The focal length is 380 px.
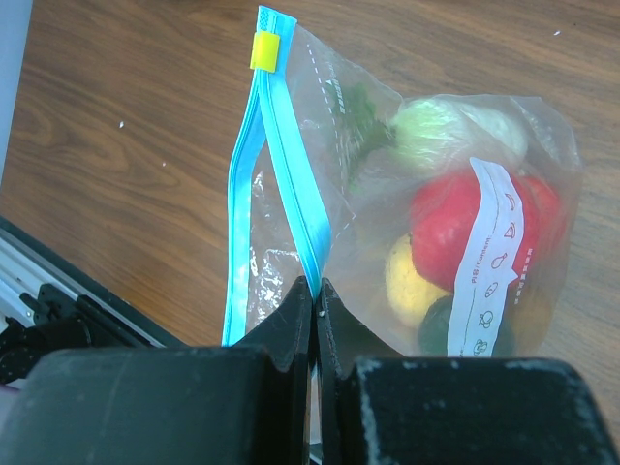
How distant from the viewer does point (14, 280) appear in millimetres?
596

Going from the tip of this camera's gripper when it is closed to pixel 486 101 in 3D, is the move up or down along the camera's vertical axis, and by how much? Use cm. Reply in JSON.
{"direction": "up", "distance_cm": 13.3}

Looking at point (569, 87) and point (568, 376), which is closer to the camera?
point (568, 376)

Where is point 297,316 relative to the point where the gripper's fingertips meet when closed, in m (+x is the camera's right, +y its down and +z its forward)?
(-0.004, 0.003, -0.049)

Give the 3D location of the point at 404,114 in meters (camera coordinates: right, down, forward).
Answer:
(0.074, -0.106, 0.326)

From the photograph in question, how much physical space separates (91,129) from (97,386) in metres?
0.577

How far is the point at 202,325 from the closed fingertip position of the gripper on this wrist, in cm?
34.9

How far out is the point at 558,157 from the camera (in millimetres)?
299

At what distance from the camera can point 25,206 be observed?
22.73 inches

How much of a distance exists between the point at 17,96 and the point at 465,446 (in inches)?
29.11

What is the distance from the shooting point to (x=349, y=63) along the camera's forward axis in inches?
13.98

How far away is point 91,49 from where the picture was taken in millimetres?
494

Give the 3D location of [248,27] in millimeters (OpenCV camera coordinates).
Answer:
(-73, -223, 400)

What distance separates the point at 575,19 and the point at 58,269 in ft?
2.212

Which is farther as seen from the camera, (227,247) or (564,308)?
(227,247)

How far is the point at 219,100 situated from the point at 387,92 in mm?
189

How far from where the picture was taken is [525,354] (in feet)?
1.043

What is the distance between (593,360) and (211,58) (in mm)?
469

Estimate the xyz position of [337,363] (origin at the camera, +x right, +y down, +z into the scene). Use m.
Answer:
(0.004, 0.023, 0.069)

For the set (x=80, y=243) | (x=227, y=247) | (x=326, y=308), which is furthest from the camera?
(x=80, y=243)

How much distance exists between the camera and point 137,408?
0.099 ft

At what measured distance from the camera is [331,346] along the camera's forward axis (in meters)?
0.082

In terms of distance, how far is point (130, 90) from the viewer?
1.552 ft

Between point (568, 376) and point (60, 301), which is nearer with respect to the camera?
point (568, 376)

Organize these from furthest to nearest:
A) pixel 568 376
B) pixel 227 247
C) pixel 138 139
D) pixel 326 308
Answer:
pixel 138 139 > pixel 227 247 > pixel 326 308 > pixel 568 376

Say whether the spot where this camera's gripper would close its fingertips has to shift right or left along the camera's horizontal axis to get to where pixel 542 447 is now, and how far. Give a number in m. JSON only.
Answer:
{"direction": "right", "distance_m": 0.019}

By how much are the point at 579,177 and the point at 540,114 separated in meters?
0.059
